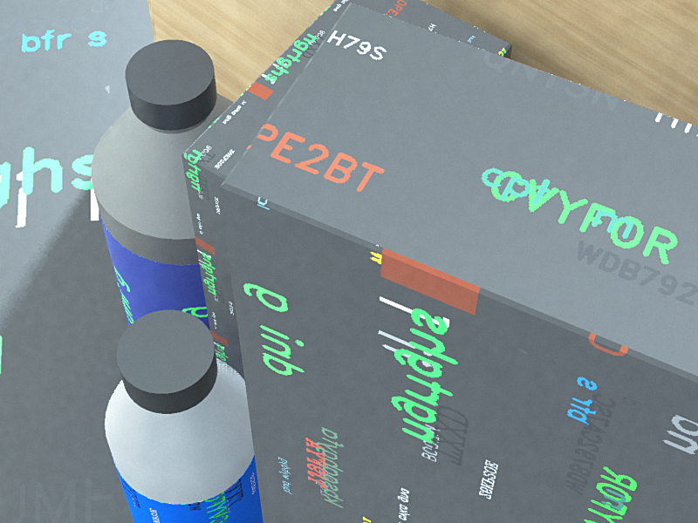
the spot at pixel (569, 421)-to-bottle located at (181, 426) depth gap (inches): 6.0
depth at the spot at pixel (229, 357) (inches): 19.2
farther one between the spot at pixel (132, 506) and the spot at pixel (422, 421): spot at pixel (132, 506)
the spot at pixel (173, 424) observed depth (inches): 16.0
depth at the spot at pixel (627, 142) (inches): 10.0
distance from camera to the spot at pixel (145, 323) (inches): 15.9
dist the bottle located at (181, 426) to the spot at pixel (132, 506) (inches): 2.5
